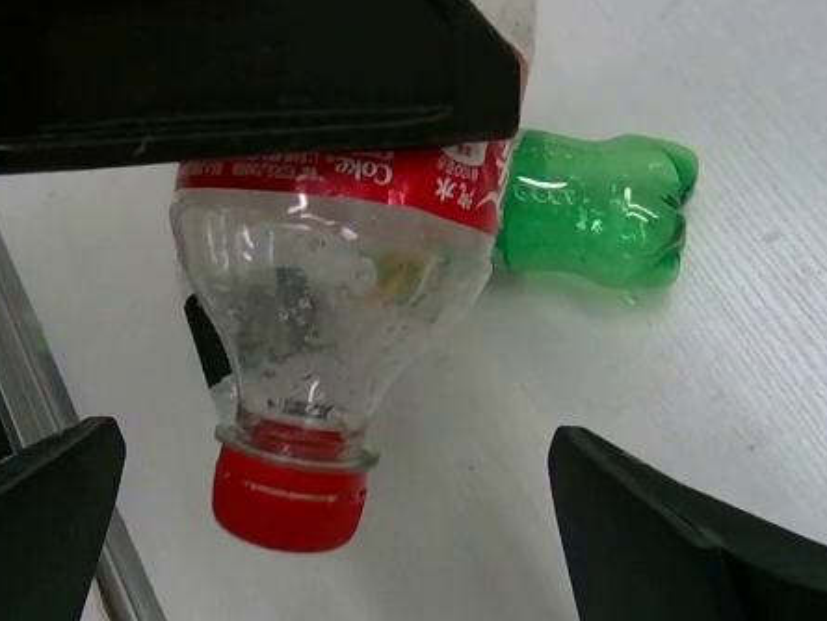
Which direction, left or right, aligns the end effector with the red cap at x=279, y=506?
left
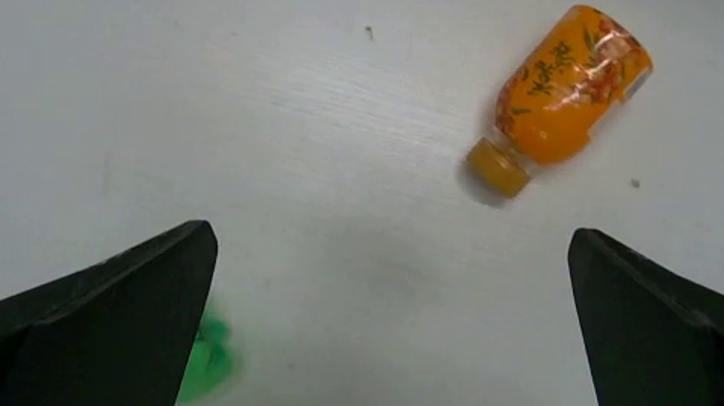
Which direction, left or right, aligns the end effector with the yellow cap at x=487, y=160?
right
